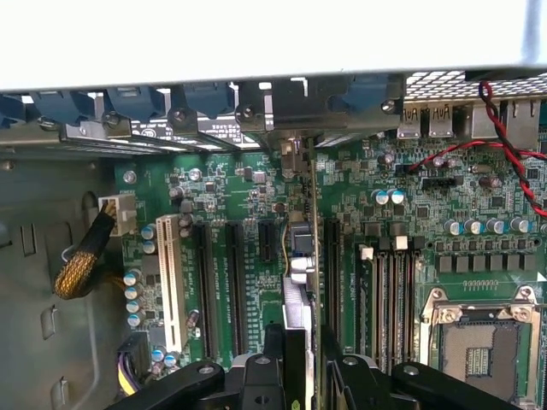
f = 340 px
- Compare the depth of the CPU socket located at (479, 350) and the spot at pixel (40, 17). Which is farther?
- The CPU socket located at (479, 350) is deeper.
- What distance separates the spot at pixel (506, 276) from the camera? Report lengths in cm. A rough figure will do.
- The camera is 21 centimeters from the spot at pixel (506, 276).
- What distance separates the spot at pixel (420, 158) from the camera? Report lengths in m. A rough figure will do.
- That's 0.21 meters.
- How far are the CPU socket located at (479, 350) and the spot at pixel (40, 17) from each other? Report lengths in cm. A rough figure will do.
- About 27 centimeters, straight-line.
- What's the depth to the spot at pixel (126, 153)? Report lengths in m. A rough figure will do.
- Close to 0.18 meters.
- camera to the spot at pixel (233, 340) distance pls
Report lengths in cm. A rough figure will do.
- The depth is 22 centimeters.
